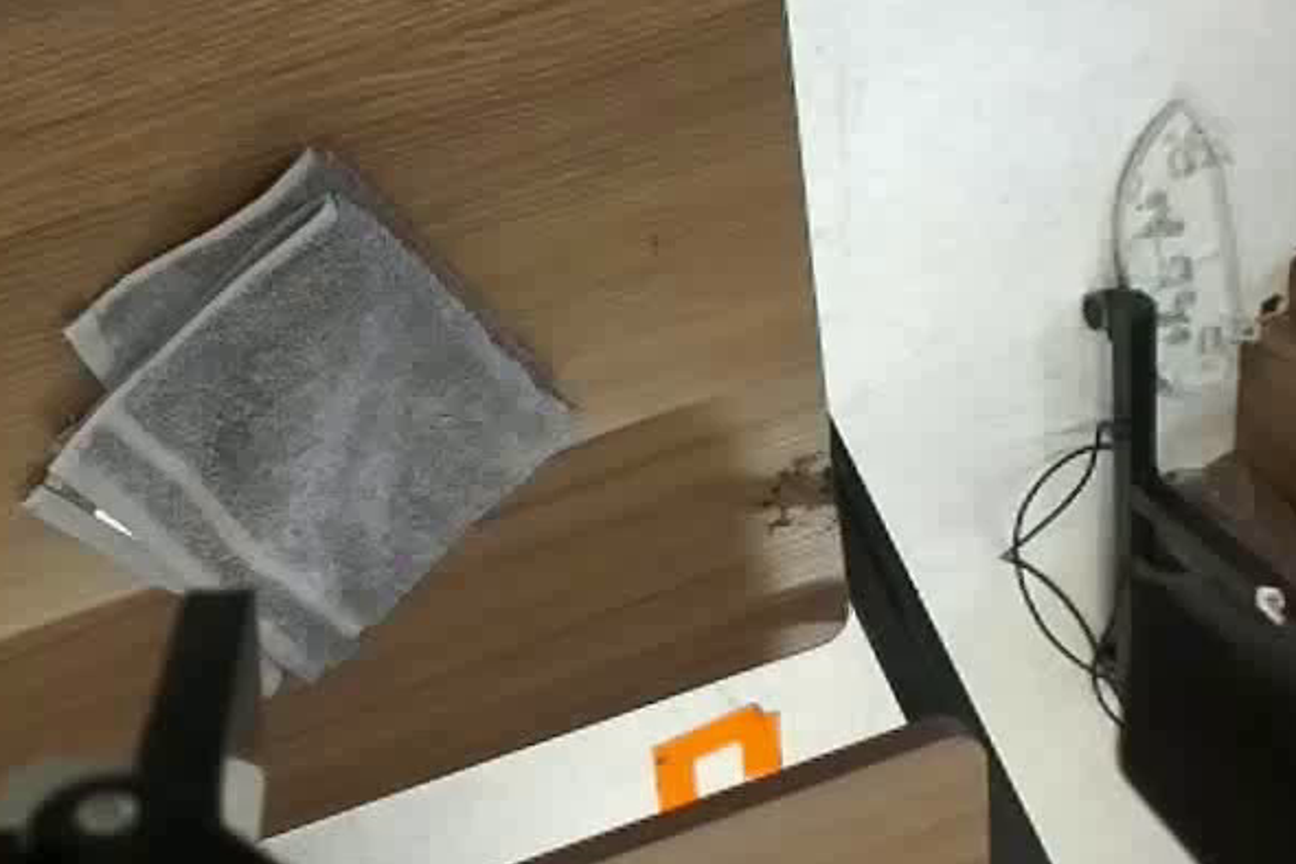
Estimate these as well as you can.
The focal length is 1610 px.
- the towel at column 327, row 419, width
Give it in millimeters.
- roughly 186 millimeters
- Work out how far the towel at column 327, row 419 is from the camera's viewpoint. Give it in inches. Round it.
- 26 inches or so.
